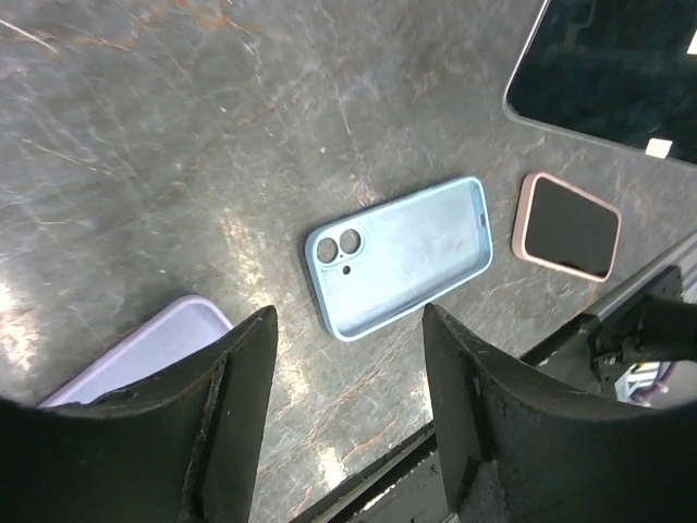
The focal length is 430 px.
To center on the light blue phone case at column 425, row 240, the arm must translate right.
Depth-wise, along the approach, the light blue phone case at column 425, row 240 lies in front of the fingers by 129 mm.
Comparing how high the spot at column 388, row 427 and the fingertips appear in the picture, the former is lower.
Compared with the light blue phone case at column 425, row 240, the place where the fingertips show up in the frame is lower.
